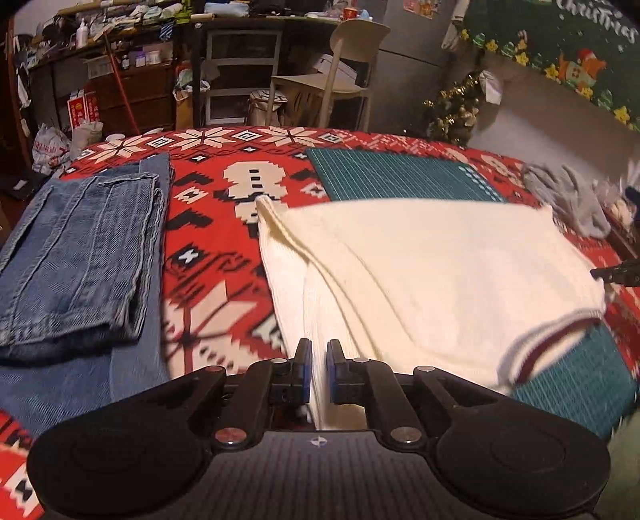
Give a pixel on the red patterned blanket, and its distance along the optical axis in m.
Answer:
(216, 256), 0.217 m

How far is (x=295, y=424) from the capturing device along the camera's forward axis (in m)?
0.139

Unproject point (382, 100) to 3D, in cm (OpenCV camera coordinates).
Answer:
(37.7, -107.4, 153.0)

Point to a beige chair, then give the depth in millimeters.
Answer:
(331, 80), 933 millimeters

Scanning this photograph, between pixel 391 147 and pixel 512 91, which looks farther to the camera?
pixel 512 91

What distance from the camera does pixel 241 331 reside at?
0.579 feet

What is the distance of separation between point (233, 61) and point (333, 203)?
70.08 inches

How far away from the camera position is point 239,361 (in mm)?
161

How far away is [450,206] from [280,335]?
0.245 m

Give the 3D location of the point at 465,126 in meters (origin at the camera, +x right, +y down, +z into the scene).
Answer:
(0.845, -0.885, 1.409)

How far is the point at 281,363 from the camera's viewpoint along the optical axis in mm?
108

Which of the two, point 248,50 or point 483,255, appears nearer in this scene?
point 483,255

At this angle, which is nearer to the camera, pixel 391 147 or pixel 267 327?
pixel 267 327

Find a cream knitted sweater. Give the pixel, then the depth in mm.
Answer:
[420,272], 225 mm

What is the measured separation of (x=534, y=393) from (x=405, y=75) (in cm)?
183.9

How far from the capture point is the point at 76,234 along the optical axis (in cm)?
16.5

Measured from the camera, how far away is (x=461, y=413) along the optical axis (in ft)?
0.207

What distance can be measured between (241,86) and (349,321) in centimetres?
193.1

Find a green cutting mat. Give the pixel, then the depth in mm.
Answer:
[400,176], 364 mm

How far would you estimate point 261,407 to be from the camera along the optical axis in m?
0.074

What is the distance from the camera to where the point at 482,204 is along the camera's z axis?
1.101 feet
